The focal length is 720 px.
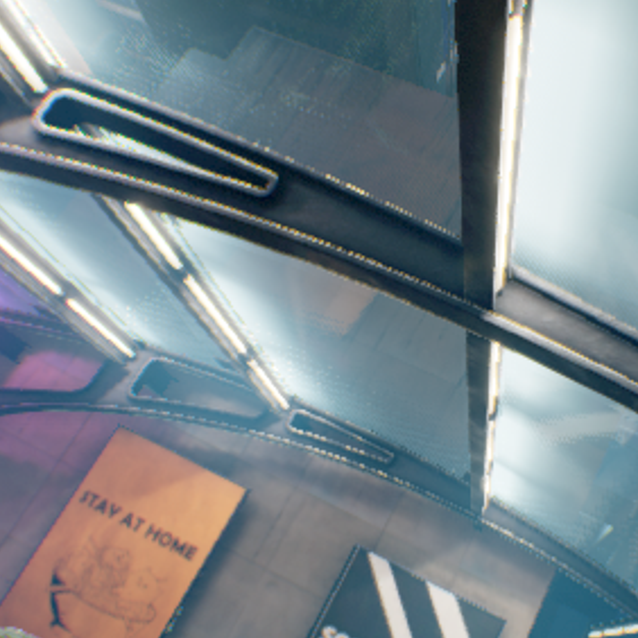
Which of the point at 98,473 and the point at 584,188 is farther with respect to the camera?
the point at 584,188

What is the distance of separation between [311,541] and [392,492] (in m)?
1.66

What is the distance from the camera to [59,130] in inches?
229

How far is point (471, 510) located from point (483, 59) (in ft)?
30.4

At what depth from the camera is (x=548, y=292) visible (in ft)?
14.2

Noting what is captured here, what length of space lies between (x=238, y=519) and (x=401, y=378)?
3.89 metres

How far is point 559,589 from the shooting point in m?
61.5

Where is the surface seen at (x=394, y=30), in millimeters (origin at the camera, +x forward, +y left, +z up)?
(16570, -1822, 6319)

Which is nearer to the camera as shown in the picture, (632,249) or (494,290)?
(494,290)

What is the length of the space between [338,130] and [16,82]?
11.4 metres

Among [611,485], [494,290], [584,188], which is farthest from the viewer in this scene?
[611,485]

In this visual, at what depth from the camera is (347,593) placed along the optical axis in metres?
11.4

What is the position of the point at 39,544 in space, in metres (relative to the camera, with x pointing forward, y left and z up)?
(13.74, 4.83, -4.08)

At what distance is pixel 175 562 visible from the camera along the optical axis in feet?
40.0

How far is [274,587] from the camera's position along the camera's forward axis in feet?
41.0

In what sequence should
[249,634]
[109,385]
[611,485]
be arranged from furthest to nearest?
1. [611,485]
2. [109,385]
3. [249,634]

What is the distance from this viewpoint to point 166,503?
41.5 ft

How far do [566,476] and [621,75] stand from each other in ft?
24.5

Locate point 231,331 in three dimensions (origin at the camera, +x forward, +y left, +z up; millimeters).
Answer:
(9462, 1007, -194)

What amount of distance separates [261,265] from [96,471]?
5.05 metres

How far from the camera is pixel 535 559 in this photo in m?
11.7

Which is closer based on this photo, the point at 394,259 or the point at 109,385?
the point at 394,259

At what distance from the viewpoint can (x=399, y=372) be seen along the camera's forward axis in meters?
13.7
